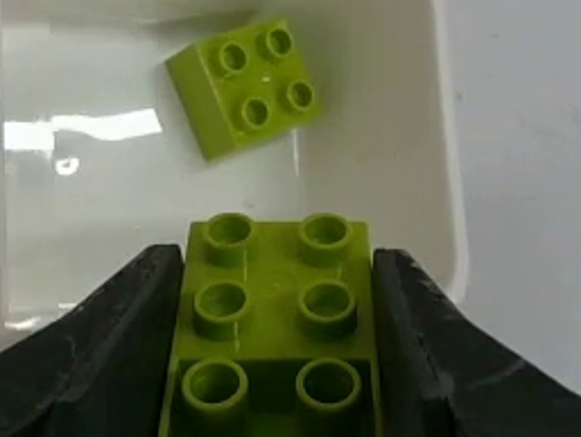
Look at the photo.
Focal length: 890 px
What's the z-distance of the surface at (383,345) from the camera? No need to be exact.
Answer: It's roughly 5 in from the lens.
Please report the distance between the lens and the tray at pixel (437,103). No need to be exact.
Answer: About 9 in from the camera.
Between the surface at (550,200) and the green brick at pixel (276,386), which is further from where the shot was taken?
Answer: The farther one is the surface at (550,200).
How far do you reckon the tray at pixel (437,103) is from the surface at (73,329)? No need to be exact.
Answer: That's roughly 5 in.
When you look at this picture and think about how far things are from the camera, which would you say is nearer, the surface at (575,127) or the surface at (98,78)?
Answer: The surface at (98,78) is in front.
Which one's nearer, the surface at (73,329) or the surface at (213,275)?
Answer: The surface at (73,329) is nearer.
